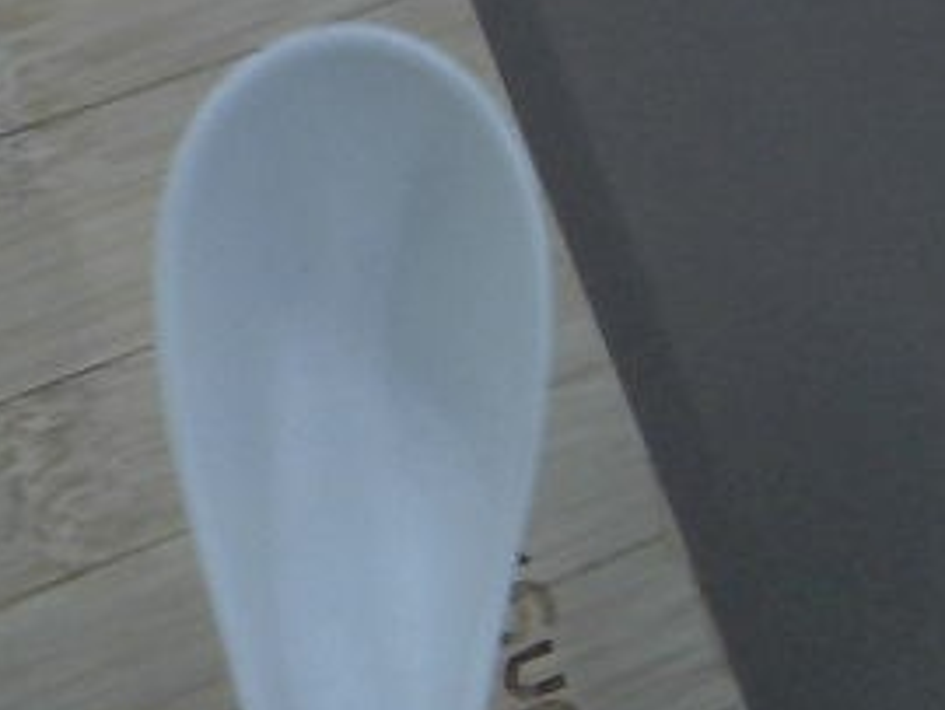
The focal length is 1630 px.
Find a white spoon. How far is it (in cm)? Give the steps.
Location: (348, 218)
Edges: (187, 498), (526, 498)
Span in the image = 526 - 187 = 339 px
Physical span ~ 3.4 cm
Distance = focal length * physical span / span in the image = 1630 * 3.4 / 339 = 16.3 cm
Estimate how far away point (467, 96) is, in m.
0.182
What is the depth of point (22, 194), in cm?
20.1
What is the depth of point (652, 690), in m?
0.200
